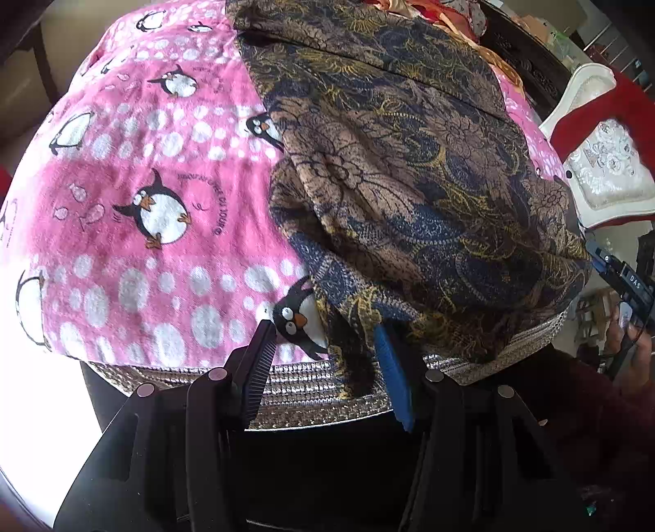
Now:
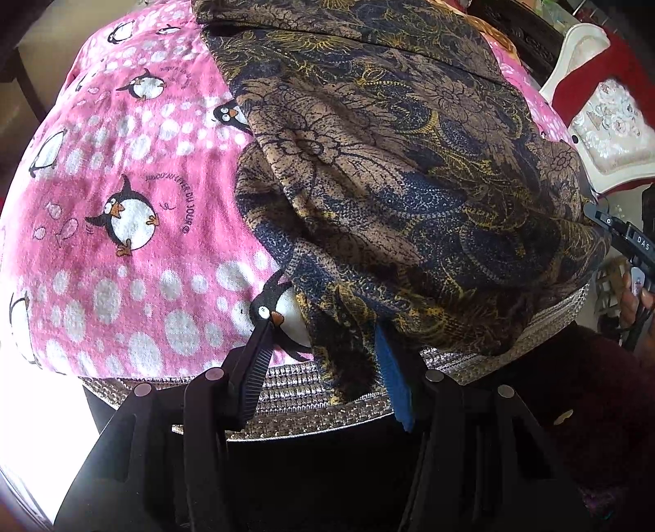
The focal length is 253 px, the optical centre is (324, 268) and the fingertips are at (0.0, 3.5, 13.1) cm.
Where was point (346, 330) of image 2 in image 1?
[356, 336]
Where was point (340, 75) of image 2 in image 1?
[362, 102]
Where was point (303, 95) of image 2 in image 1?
[332, 120]
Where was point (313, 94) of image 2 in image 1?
[339, 120]
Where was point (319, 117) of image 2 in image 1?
[345, 144]
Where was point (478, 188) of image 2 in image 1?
[474, 221]
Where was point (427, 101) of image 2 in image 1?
[436, 136]
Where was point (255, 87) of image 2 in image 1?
[289, 106]
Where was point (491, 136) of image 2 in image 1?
[489, 172]
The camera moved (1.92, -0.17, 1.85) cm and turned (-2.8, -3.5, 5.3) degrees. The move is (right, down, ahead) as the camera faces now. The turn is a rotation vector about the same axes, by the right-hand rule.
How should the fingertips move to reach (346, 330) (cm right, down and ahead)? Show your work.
Match in image 1: (356, 336)
Lens distortion: small
Without the rotation = (356, 336) rotated by (2.8, 3.5, -5.3) degrees = (377, 320)
Shift in x = 377 − 346 = 31 px
Pixels from centre = 377 − 324 = 53 px
Depth = (focal length × move right − pixels from centre × move ahead) / shift = (253 × 1.92 − 53 × 1.85) / 31 = (485.76 − 98.05) / 31 = 387.71 / 31 = 12.5 cm
Right of the camera = (x − centre x) × depth / focal length = (346 − 324) × 12.5 / 253 = 1.1 cm
Down from the camera = (y − centre y) × depth / focal length = (330 − 268) × 12.5 / 253 = 3.1 cm
From the fingertips = (right, down, depth) − fingertips = (1.1, 3.1, 12.5) − (0.0, 3.5, 13.1) = (1.1, -0.4, -0.6) cm
Between the fingers? yes
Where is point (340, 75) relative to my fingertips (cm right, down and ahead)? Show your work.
Match in image 1: (362, 102)
Lens distortion: large, but it mostly cancels out here
Without the rotation = (362, 102) rotated by (2.8, 3.5, -5.3) degrees = (363, 78)
Shift in x = 363 − 340 = 23 px
Pixels from centre = 363 − 324 = 39 px
Depth = (focal length × move right − pixels from centre × move ahead) / shift = (253 × 1.92 − 39 × 1.85) / 23 = (485.76 − 72.15) / 23 = 413.61 / 23 = 18.0 cm
Right of the camera ≈ 1.5 cm
Down from the camera ≈ -17.6 cm
From the fingertips = (right, down, depth) − fingertips = (1.5, -17.6, 18.0) − (0.0, 3.5, 13.1) = (1.5, -21.1, 4.9) cm
Between the fingers? no
